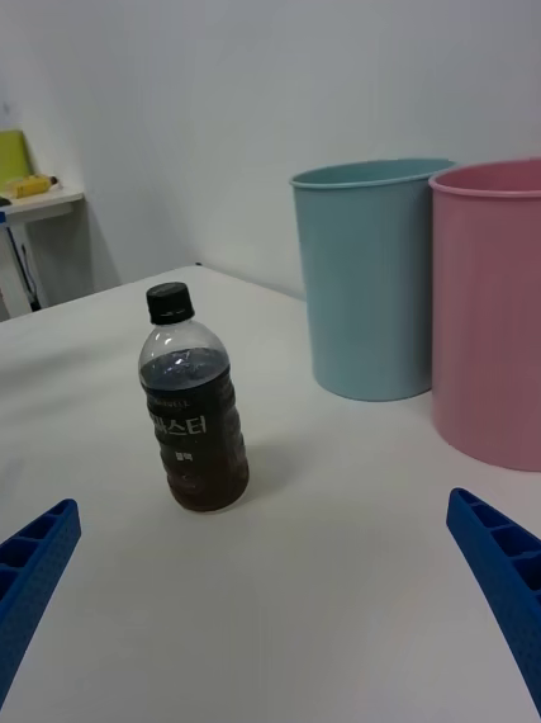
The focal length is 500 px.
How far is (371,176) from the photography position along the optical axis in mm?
560

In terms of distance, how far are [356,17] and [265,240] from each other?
1.204 feet

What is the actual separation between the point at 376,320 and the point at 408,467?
0.467ft

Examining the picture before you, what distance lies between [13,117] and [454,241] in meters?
2.246

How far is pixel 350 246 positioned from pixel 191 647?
0.341 meters

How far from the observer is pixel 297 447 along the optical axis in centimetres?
47.1

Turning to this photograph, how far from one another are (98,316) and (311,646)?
2.292 ft

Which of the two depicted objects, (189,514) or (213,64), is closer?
(189,514)

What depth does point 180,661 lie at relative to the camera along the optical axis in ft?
0.965

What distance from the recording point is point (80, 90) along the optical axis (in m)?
1.314

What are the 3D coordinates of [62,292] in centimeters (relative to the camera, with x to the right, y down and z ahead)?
(-104.5, -34.8, 248.4)

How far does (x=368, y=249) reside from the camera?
0.450 meters

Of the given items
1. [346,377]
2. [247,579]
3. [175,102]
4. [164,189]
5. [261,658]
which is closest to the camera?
[261,658]

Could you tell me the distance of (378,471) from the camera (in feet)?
1.406

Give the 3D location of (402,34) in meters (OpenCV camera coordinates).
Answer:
(0.137, -0.340, 0.519)

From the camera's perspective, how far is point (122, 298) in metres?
0.936

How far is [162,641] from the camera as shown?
1.007ft

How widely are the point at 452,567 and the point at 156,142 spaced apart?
1015 mm

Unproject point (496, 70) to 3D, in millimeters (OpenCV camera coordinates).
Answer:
(207, -267, 458)

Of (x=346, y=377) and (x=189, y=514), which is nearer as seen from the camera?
(x=189, y=514)

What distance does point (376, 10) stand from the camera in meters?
0.532

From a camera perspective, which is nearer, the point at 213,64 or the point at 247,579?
the point at 247,579

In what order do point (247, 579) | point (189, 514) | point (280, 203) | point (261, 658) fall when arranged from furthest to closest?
point (280, 203) → point (189, 514) → point (247, 579) → point (261, 658)
